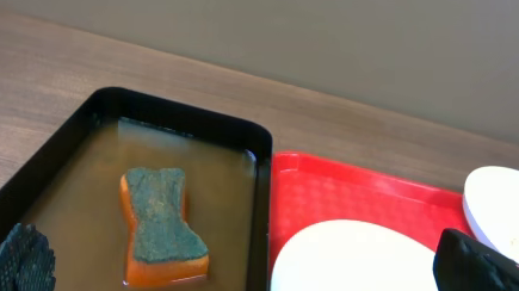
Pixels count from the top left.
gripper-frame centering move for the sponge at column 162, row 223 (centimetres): left: 5.7, down: 12.0
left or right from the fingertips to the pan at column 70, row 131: left
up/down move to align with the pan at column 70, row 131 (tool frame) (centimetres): down: 9.5
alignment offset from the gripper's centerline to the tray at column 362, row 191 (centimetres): right: 12.9, down: 18.9
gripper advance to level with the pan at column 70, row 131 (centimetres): 23.4
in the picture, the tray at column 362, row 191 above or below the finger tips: above
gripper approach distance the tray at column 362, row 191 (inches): 10.7
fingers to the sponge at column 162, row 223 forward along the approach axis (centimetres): 14.4
